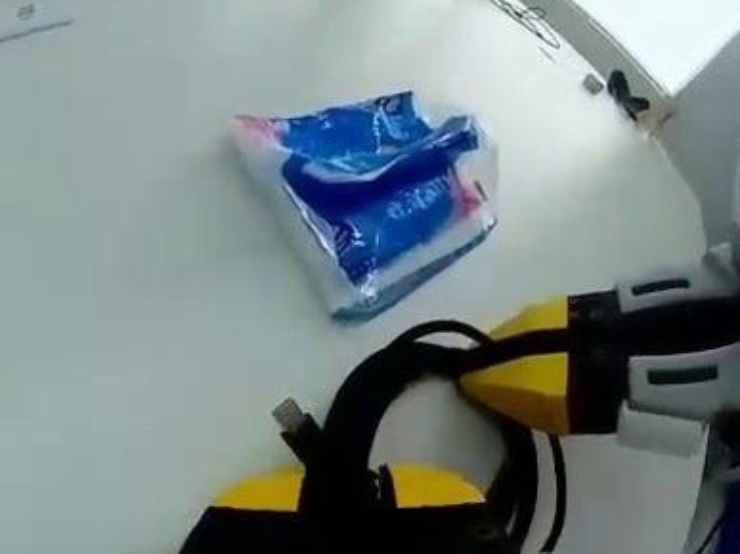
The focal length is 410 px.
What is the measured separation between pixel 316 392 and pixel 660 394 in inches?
4.66

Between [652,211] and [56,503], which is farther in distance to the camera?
[652,211]

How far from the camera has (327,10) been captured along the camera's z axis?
0.314 meters

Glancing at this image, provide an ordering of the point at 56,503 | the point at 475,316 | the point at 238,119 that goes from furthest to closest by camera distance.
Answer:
the point at 475,316
the point at 238,119
the point at 56,503

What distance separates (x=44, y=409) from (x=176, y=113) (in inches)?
5.79

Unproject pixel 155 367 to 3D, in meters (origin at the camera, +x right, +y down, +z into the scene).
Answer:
(-0.069, 0.029, 0.115)

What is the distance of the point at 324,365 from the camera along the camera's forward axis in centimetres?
14.4

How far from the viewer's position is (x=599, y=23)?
148.3 cm

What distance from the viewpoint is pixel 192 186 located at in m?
0.155

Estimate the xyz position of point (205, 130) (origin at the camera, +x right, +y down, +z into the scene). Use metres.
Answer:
(-0.078, -0.071, 0.174)

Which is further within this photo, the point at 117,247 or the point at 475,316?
the point at 475,316

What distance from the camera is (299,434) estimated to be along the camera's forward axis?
0.388 feet

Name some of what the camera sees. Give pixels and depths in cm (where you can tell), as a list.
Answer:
- round white table (50,276): 10.9 cm
- blue plastic tissue pack (375,199): 17.6 cm
- coiled black cable (396,348)

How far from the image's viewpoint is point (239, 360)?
130mm

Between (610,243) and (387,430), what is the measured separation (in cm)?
31.5

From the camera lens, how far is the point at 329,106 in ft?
0.751

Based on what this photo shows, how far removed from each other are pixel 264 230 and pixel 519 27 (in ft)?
3.107

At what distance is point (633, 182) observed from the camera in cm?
53.4
